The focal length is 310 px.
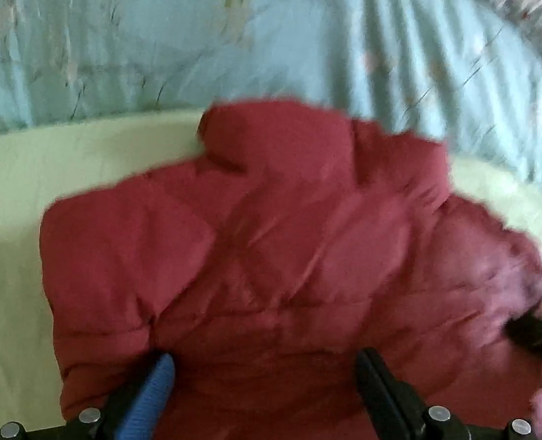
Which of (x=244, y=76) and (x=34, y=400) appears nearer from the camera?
(x=34, y=400)

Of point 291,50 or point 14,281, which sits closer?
point 14,281

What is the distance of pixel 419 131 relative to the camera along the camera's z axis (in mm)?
330

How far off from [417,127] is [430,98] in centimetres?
3.9

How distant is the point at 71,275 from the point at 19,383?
127 millimetres

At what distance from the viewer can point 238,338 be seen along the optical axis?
11.3cm

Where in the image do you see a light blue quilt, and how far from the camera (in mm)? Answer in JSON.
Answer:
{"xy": [86, 47], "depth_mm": 285}

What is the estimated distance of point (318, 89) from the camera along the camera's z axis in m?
0.311

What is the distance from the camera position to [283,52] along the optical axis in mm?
291

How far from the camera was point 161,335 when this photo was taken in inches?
4.30

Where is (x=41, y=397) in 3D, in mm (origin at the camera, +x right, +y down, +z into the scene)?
(-146, 106, 136)

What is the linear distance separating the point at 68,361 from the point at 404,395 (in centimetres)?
11.7

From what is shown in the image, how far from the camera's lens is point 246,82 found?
0.311m

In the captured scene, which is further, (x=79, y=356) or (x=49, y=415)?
(x=49, y=415)

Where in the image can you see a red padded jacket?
(261, 256)

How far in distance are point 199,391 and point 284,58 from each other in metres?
0.302

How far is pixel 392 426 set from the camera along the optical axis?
70mm

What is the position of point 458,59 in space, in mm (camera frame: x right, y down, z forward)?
(208, -189, 277)

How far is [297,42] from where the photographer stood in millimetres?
284
